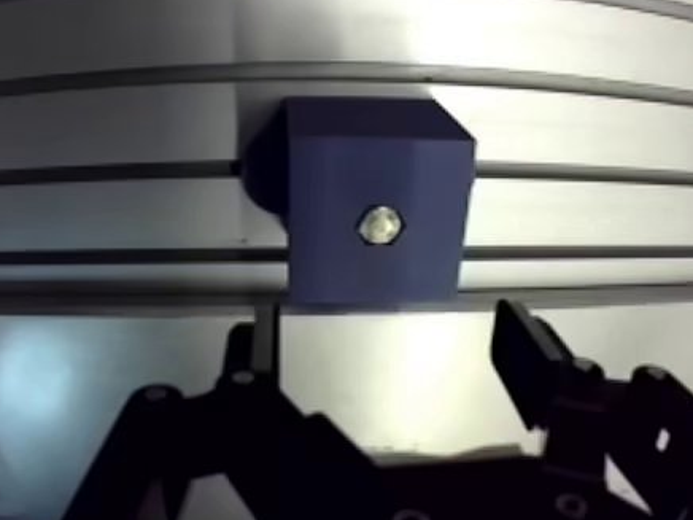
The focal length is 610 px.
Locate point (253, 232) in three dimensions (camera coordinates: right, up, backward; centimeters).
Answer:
(-4.9, 1.4, -32.1)

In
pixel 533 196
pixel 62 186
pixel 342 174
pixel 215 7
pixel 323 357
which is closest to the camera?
pixel 342 174

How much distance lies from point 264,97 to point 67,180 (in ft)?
0.37

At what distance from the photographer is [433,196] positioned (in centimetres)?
24.5

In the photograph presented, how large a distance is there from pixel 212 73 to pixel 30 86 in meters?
0.10

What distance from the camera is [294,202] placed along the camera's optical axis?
0.24m

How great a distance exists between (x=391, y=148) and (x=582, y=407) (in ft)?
0.47

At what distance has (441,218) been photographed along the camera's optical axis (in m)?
0.25

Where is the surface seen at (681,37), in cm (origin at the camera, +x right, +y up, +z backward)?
(19.1, 12.3, -29.0)

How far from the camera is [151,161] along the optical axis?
0.970ft

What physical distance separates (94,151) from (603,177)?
28.0 centimetres

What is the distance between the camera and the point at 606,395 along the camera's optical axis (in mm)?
127

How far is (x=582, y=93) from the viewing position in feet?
0.99

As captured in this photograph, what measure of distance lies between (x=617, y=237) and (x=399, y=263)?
169 millimetres

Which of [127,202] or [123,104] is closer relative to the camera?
[123,104]

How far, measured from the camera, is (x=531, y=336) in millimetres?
152

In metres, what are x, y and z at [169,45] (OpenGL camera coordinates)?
(-0.083, 0.103, -0.270)

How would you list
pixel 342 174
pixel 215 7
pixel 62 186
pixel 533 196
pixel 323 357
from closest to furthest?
pixel 342 174 → pixel 215 7 → pixel 62 186 → pixel 533 196 → pixel 323 357

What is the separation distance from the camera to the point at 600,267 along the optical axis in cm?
35.6

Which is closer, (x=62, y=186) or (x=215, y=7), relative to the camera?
(x=215, y=7)

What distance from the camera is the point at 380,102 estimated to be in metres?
0.28

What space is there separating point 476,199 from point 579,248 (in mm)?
80

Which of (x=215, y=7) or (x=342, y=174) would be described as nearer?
(x=342, y=174)
